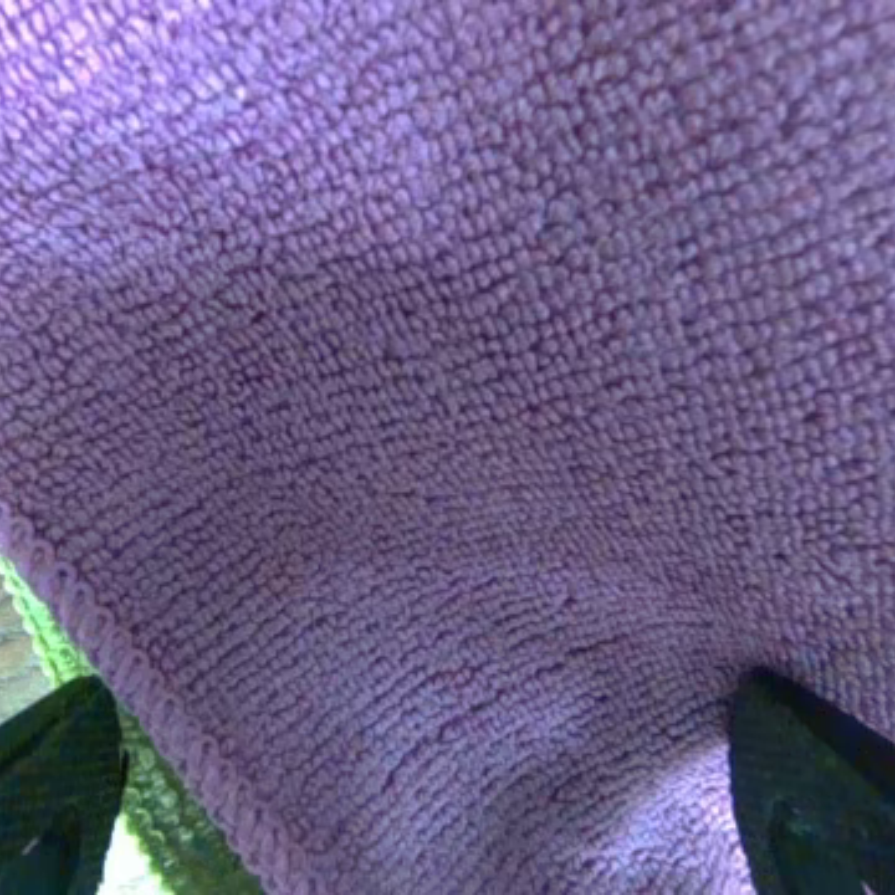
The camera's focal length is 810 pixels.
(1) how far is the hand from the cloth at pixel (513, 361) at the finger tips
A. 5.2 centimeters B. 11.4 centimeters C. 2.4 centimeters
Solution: A
